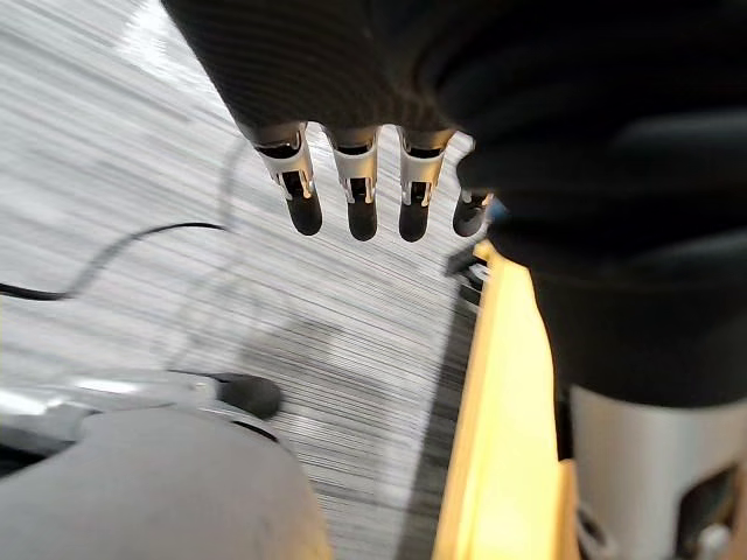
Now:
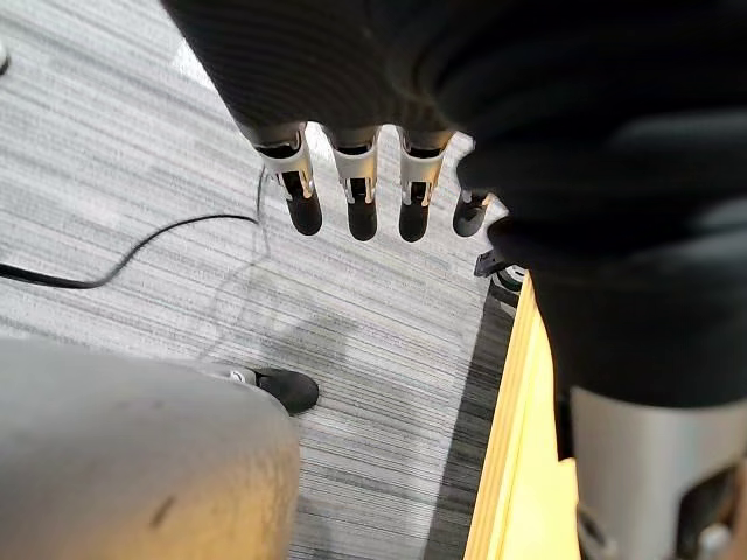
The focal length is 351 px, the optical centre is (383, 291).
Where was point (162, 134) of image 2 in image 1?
[108, 126]
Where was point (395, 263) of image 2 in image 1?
[362, 263]
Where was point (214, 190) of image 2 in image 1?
[167, 186]
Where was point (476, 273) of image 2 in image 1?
[444, 273]
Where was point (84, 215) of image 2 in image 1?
[19, 213]
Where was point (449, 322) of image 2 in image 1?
[418, 323]
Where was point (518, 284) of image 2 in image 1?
[482, 283]
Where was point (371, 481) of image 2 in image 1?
[340, 488]
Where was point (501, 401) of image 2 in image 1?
[469, 402]
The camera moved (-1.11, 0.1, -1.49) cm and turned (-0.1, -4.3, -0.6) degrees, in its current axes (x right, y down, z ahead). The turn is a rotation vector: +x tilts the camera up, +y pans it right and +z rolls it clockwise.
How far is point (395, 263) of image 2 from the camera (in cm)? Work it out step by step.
In image 1: (362, 263)
Lens distortion: small
With the camera's turn undone = (362, 263) rotated by (0.1, 4.3, 0.6) degrees = (389, 262)
Shift in x = 389 - 395 = -6 px, too small to triangulate
Depth: about 69.6 cm
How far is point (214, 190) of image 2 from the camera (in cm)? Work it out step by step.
In image 1: (167, 186)
Lens distortion: small
With the camera's turn undone = (167, 186) rotated by (0.1, 4.3, 0.6) degrees = (203, 188)
Shift in x = 203 - 214 = -11 px
Pixels from centre = 203 - 383 = -180 px
Depth = (focal length * move right - pixels from centre * move ahead) / shift = (351 * (-1.11) - (-180) * (-1.49)) / (-11) = (-389.61 - 268.2) / (-11) = -657.81 / (-11) = 59.8 cm
